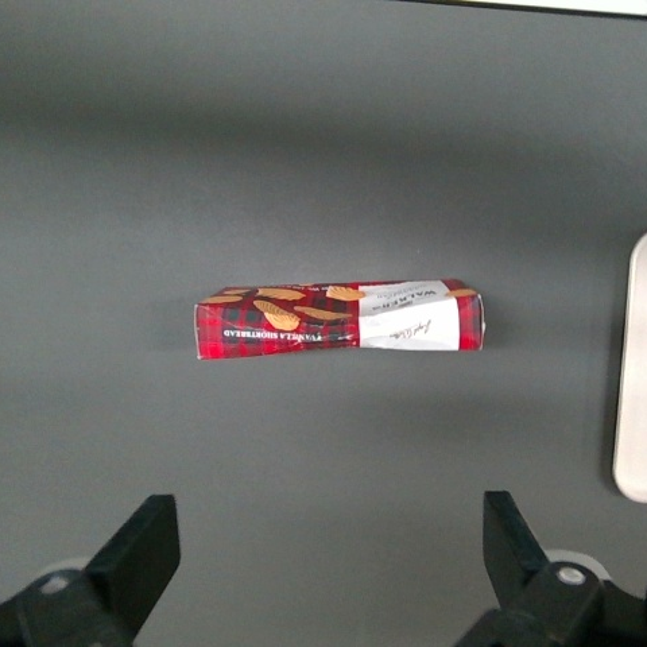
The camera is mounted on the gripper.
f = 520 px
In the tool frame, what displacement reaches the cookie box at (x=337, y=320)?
Left: 0.7 cm, up: 2.3 cm, forward: 22.9 cm
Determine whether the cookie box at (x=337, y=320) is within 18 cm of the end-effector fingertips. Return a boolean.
False
